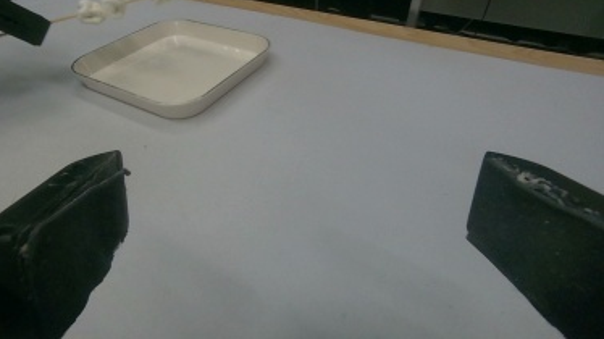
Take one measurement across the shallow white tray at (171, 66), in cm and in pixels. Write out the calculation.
Actual span: about 17.0 cm
Edges: (73, 69), (255, 69)
Apparent span = 255 - 73 = 182 px
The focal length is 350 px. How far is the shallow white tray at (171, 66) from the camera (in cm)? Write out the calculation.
Depth = focal length * actual span / apparent span = 350 * 17.0 / 182 = 32.7 cm
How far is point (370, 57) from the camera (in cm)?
36.2
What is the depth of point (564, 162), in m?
0.233
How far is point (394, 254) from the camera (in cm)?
18.3
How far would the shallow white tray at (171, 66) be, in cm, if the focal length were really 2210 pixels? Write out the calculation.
Depth = focal length * actual span / apparent span = 2210 * 17.0 / 182 = 206.4 cm
